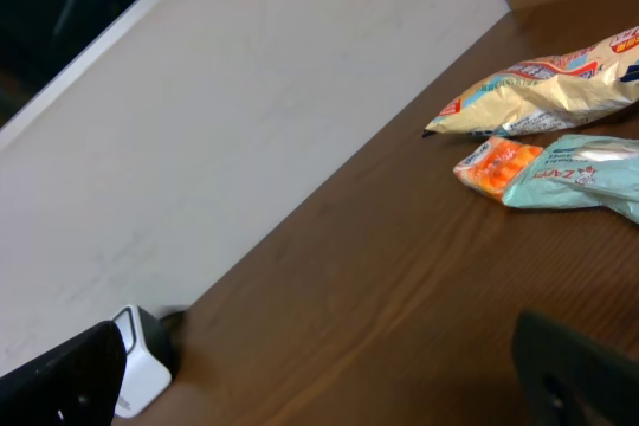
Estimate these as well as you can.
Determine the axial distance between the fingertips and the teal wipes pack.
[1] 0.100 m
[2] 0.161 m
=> 2
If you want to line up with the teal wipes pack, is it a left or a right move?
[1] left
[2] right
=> 2
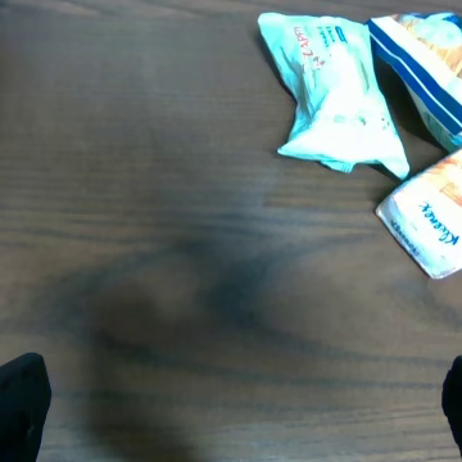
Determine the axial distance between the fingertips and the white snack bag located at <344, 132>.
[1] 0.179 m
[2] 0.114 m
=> 1
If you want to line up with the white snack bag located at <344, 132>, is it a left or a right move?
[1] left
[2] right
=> 2
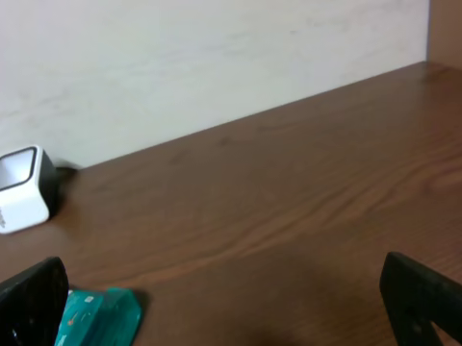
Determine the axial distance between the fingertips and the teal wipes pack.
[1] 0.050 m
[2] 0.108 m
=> 2
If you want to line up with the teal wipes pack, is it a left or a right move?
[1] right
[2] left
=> 2
